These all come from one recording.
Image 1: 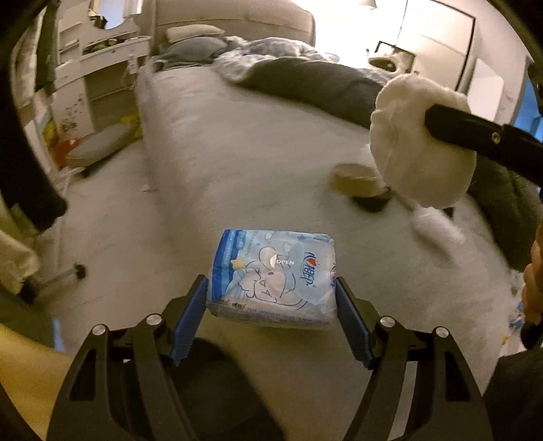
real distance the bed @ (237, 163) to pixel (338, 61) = 172 cm
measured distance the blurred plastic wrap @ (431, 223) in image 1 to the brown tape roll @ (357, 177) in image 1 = 10 cm
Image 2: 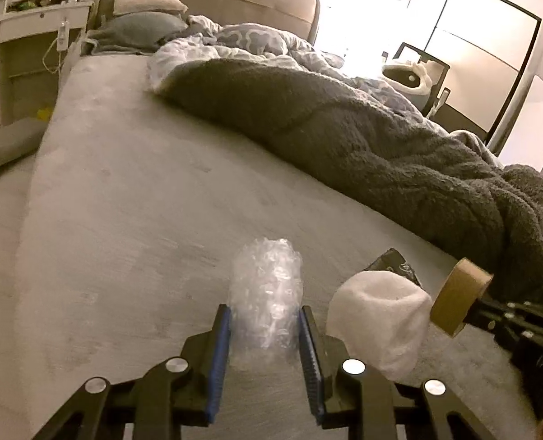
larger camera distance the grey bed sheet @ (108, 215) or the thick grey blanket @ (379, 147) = the thick grey blanket
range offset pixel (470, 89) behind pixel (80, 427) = 139 cm
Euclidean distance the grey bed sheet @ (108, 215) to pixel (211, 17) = 158 cm
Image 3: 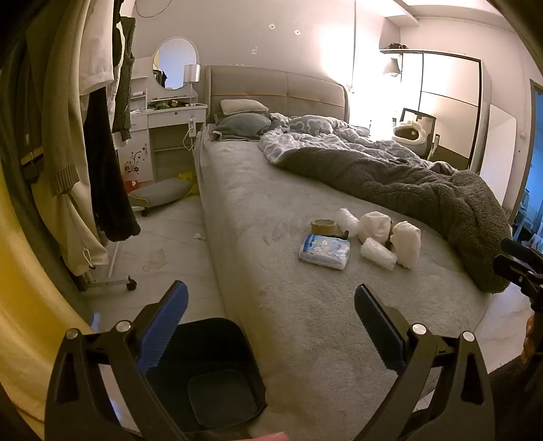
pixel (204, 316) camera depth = 66 cm
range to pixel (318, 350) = 20 cm
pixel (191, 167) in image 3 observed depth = 170 cm
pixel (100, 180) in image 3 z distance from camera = 44 cm
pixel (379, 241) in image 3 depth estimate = 33 cm
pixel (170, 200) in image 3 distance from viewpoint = 131 cm
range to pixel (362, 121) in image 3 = 213 cm
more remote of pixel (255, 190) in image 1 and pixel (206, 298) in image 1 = pixel (255, 190) in image 1
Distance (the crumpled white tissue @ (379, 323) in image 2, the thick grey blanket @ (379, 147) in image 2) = 29 cm
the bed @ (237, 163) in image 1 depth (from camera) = 19 cm
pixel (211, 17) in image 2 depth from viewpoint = 125 cm
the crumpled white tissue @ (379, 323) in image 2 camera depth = 14 cm
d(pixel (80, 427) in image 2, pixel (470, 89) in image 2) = 227 cm
